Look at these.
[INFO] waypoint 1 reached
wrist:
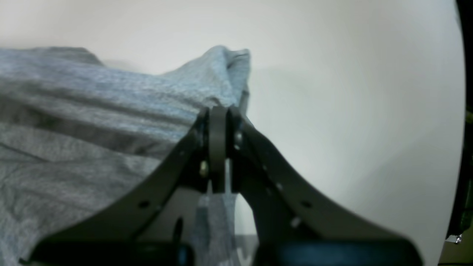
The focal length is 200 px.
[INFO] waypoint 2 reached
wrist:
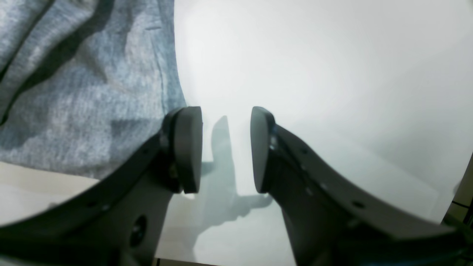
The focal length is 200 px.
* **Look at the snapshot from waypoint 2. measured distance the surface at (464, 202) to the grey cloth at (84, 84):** 0.463 metres
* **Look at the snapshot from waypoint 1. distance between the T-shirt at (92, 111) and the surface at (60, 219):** 0.099 metres
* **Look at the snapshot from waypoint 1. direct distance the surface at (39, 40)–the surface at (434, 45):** 0.491 metres
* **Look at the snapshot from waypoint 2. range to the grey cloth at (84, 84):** 0.122 metres
